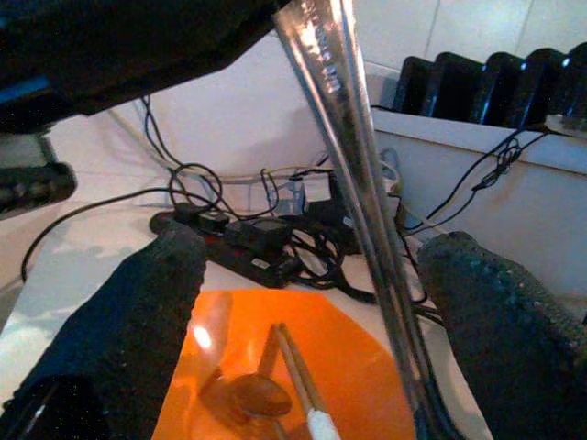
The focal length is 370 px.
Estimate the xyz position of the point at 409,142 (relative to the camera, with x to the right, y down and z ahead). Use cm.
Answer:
(21.0, -13.1, 62.9)

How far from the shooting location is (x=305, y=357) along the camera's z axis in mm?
295

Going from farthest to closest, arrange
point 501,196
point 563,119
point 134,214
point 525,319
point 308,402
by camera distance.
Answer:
point 134,214, point 501,196, point 563,119, point 308,402, point 525,319

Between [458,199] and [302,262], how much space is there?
0.814ft

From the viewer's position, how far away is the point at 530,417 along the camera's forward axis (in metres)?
0.063

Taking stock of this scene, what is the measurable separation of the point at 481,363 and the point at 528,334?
15 millimetres

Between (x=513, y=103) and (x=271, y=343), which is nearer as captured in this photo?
(x=271, y=343)

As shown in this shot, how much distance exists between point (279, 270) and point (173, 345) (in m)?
0.385

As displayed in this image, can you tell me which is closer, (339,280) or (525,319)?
(525,319)

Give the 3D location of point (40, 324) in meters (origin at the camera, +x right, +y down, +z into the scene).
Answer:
(-0.226, 0.097, 0.338)

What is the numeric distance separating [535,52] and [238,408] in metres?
0.577

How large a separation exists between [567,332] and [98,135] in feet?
2.128

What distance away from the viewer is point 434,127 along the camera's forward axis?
0.573 metres

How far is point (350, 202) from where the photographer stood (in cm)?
7.5

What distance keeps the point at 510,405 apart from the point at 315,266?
45.8 centimetres

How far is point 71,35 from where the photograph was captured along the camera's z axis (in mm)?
60

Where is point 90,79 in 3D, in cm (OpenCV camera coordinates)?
(-3.5, -2.5, 6.6)

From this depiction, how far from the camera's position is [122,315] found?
0.208 ft

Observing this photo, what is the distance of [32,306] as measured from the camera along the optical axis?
361mm

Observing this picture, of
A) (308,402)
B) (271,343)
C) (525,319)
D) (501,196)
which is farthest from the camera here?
(501,196)

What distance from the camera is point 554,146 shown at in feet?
1.350

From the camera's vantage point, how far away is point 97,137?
58.7 centimetres
